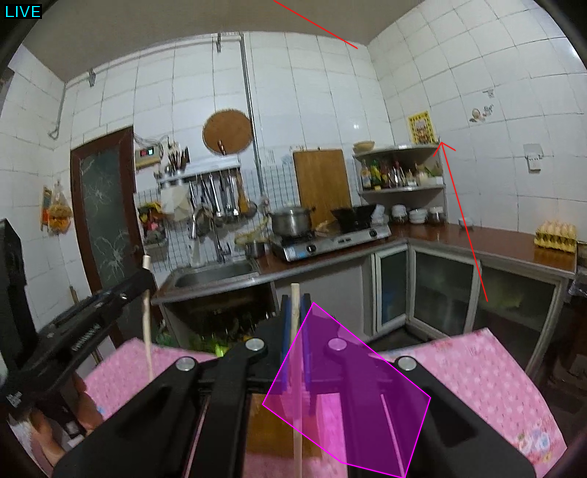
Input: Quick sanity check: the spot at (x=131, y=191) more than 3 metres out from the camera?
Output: No.
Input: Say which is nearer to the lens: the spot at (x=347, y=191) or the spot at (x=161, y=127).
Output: spot at (x=161, y=127)
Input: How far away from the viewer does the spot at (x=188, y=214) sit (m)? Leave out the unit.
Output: 1.36
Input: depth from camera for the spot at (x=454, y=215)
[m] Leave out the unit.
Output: 1.46
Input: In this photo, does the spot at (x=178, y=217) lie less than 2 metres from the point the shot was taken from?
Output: Yes.
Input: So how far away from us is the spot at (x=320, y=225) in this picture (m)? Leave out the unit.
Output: 1.71
